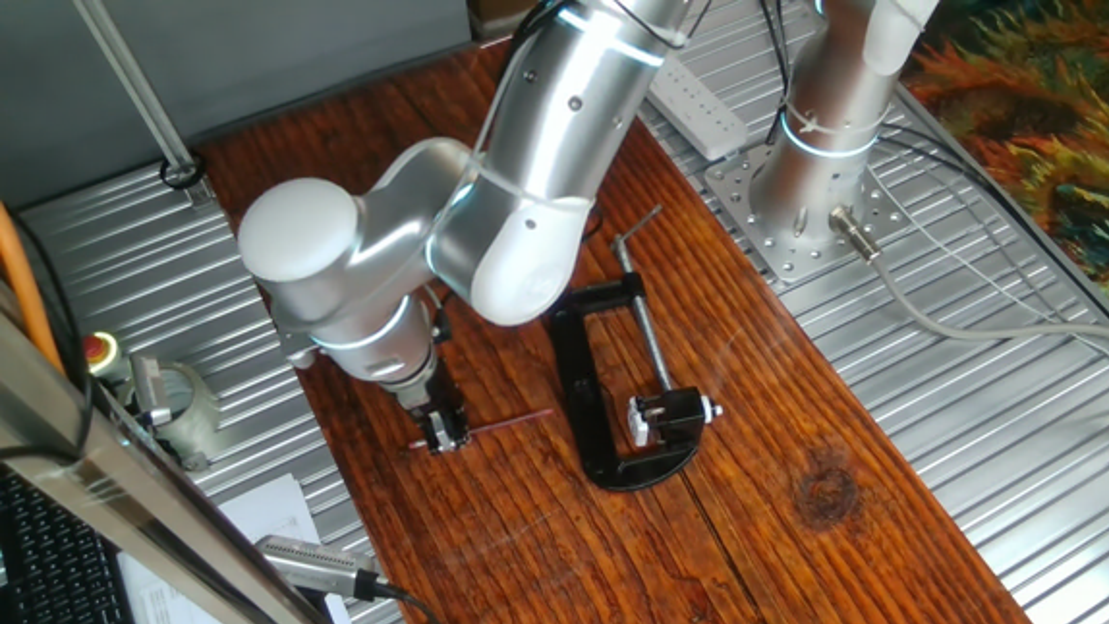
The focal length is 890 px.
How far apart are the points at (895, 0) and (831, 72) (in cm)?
12.5
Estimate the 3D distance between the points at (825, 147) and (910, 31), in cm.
17.9
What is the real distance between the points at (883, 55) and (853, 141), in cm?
14.1
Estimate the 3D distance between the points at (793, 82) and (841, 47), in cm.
10.5
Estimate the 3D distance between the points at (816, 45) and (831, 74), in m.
0.039
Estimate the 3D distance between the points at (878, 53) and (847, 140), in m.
0.141
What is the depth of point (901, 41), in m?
0.960
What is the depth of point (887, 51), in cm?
96.1
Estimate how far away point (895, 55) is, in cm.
98.0
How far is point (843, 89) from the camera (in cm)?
101.9
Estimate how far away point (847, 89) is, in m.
1.018
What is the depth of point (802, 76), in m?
1.050
